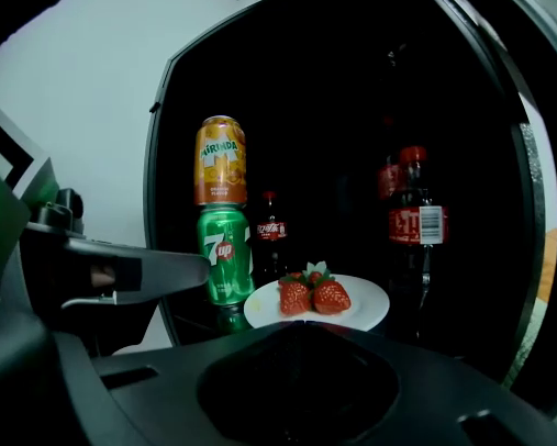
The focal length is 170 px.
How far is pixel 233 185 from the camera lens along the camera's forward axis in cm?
18.4

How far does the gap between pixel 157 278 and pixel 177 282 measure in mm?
15

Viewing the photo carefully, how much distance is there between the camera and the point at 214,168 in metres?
0.176

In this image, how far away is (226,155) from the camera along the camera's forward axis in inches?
7.07

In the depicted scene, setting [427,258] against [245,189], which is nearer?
[427,258]

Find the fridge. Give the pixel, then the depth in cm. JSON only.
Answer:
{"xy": [158, 174], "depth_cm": 17.3}

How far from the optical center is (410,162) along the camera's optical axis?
12.1cm

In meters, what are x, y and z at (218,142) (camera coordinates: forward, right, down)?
(0.176, -0.068, -0.089)

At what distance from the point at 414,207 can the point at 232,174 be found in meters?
0.181

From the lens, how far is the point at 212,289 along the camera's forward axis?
18.0cm

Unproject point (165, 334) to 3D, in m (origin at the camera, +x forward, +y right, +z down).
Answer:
(0.176, -0.157, 0.141)

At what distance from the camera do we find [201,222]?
0.601 feet

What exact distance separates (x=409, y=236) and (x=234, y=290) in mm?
188

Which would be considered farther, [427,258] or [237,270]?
[237,270]

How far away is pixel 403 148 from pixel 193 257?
0.203 metres

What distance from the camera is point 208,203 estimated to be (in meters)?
0.177

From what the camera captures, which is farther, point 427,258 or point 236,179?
point 236,179

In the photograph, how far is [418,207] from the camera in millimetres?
106
